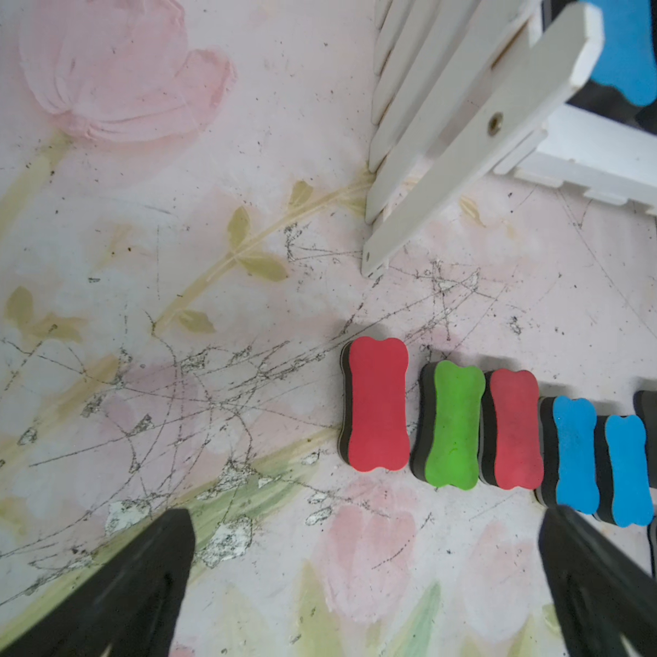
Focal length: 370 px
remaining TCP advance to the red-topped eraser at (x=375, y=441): 9.6 centimeters
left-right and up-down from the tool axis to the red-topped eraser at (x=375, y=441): right: 0.5 centimeters / down: 6.5 centimeters
